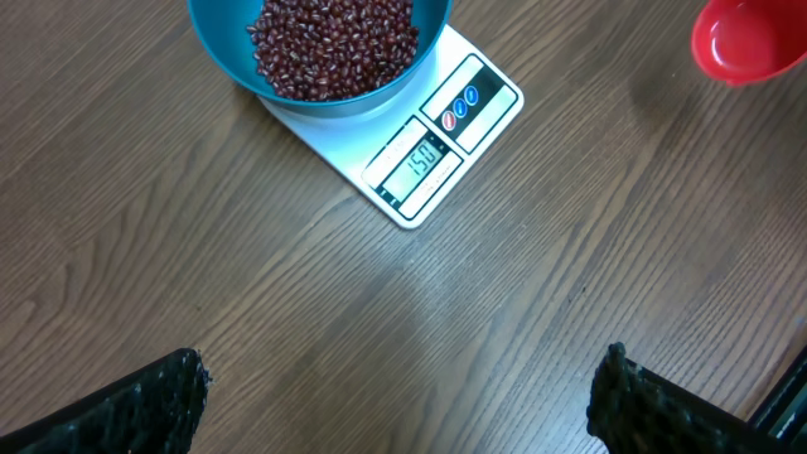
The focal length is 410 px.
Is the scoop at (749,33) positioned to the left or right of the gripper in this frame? right
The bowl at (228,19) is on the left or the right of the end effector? left
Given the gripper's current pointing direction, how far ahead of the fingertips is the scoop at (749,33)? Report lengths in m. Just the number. 0.230
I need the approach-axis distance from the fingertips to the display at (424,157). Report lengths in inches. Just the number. 9.9
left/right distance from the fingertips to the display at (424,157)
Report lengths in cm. 1.5 right
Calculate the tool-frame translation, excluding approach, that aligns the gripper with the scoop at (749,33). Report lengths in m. 0.230 right, then 0.070 up
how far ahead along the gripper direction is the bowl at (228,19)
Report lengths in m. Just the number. 0.250
